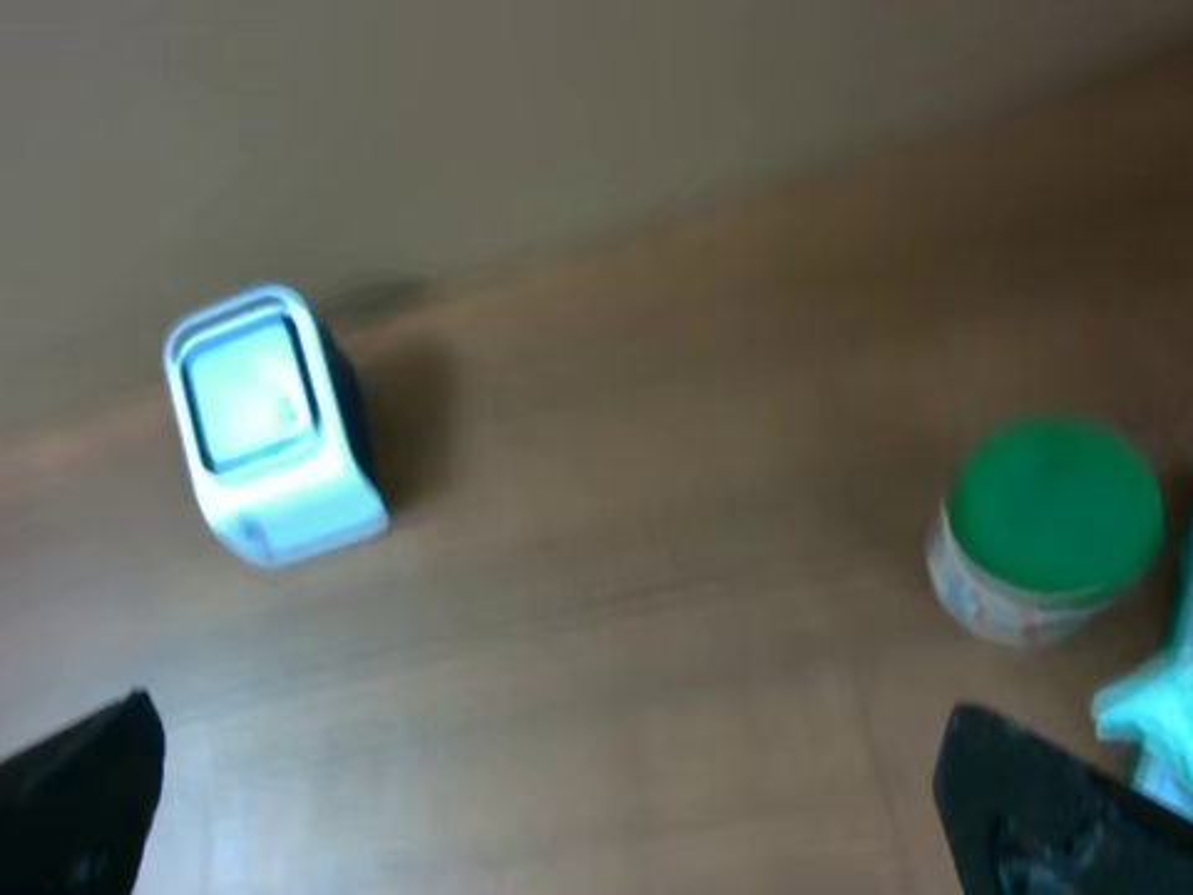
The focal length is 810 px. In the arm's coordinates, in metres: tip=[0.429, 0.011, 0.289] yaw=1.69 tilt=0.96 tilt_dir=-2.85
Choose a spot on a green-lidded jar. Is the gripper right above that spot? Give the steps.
Green-lidded jar: at (1045, 543)
Where the gripper would land: (715, 855)
Offset right in the picture ~ 0.131 m
Offset up in the picture ~ 0.096 m
Picture right, in the arm's axes = (cos(yaw), sin(yaw)) = (cos(1.69), sin(1.69)) = (-0.119, 0.993)
Picture up, in the arm's axes = (-sin(yaw), cos(yaw)) = (-0.993, -0.119)
Move = offset right * picture right + offset up * picture up = 0.131 * (-0.119, 0.993) + 0.096 * (-0.993, -0.119) = (-0.111, 0.119) m
Target = tip + move = (0.429, 0.011) + (-0.111, 0.119) = (0.318, 0.130) m
Distance to move = sqrt((-0.111)**2 + 0.119**2) = 0.163 m
Lined up (within 0.02 m)? 0.163 >= 0.02, so no
